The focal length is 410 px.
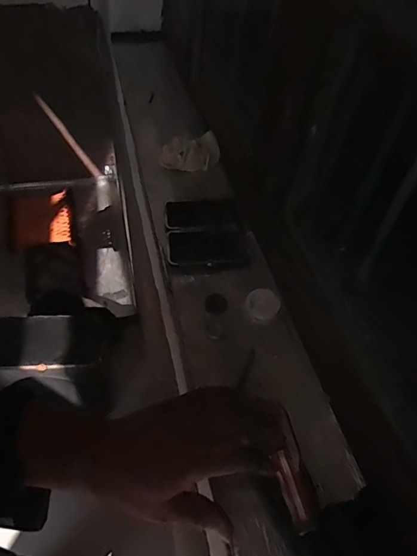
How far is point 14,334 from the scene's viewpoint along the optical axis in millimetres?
1140

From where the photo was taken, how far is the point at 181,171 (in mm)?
735

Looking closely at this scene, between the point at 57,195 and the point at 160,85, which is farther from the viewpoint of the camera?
the point at 57,195

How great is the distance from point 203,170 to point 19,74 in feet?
2.862

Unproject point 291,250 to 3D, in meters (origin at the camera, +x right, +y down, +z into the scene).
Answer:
(0.119, -0.040, 0.592)

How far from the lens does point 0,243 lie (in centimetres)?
170.6

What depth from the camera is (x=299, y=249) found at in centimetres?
58.6

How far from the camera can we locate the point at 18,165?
5.307ft

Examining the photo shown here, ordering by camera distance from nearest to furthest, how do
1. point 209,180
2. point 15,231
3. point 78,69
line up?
point 209,180 < point 78,69 < point 15,231

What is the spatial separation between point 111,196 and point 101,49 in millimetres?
820

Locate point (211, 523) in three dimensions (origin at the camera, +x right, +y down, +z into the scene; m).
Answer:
(0.002, 0.200, 0.335)

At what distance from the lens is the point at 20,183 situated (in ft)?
6.174

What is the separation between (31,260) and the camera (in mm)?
1797

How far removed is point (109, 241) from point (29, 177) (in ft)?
1.465

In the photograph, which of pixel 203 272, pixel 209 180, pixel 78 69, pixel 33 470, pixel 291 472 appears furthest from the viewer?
pixel 78 69

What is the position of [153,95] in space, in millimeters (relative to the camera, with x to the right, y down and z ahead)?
(-122, -405, 916)

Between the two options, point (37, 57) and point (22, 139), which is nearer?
point (37, 57)

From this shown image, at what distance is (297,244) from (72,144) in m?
1.536

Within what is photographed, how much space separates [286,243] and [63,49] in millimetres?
1061

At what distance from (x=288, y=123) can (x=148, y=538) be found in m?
1.117

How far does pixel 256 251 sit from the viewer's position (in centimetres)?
61.6

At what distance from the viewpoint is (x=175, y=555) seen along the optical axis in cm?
111.8

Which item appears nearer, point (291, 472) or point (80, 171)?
point (291, 472)
